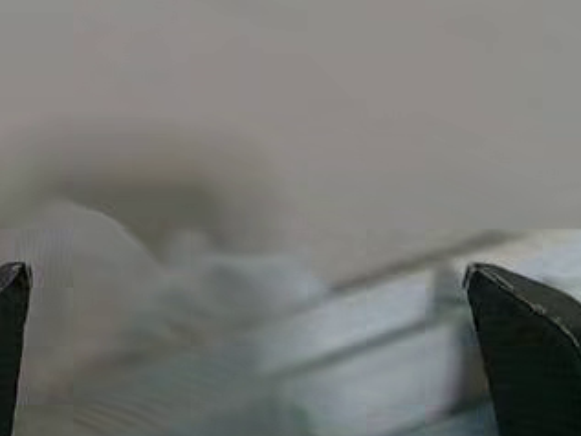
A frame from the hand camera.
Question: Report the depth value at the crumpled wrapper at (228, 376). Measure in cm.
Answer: 10.7

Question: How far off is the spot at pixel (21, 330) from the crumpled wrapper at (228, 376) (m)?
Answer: 0.030

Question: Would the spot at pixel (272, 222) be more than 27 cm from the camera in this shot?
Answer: no

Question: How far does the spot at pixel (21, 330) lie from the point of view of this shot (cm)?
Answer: 9.5

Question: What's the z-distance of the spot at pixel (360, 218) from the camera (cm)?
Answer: 13.1

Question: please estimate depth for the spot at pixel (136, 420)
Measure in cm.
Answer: 10.3

